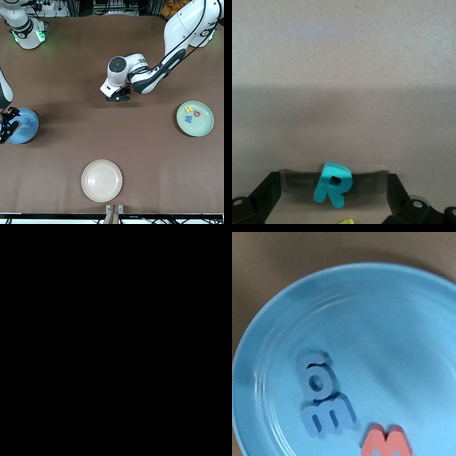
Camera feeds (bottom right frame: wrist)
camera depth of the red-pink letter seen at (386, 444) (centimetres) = 22.8
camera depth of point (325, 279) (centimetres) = 20.2
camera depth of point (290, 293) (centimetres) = 20.9
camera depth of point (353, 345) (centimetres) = 22.1
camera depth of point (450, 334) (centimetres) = 20.0
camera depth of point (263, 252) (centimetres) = 23.0
